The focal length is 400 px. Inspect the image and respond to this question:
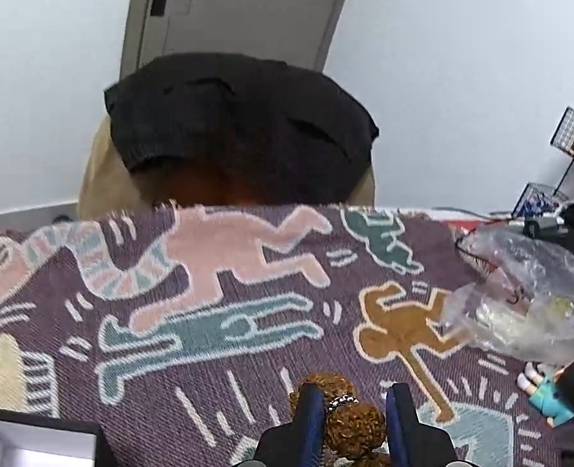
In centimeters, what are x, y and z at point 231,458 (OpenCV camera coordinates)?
(-4.6, 16.3, 25.8)

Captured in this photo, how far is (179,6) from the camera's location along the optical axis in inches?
51.46

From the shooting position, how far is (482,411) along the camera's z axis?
32.6 cm

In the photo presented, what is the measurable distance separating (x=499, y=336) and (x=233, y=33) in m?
1.511

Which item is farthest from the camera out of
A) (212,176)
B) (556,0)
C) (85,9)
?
(85,9)

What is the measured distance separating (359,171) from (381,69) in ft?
2.831

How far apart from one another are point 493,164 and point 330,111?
0.553 meters

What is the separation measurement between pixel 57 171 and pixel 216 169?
1.207m

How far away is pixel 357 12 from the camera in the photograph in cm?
145.3

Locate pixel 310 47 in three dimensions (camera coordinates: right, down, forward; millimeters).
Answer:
(76, -834, 1641)

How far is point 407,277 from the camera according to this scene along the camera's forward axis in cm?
48.9

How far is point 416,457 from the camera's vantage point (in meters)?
0.076

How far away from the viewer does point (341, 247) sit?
50.5cm

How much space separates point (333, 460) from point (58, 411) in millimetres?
253

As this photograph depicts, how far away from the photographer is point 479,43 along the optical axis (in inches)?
37.46

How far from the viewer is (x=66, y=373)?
0.286 m

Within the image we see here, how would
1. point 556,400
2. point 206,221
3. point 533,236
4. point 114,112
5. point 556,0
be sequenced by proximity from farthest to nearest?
1. point 556,0
2. point 114,112
3. point 533,236
4. point 206,221
5. point 556,400

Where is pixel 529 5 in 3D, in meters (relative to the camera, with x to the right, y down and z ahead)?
(0.596, -0.641, 0.781)

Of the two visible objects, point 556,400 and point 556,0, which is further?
point 556,0

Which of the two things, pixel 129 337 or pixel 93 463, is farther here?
pixel 129 337

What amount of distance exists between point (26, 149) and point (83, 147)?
0.845ft

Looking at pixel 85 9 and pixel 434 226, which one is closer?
pixel 434 226

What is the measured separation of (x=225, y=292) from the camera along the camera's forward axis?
0.406 m
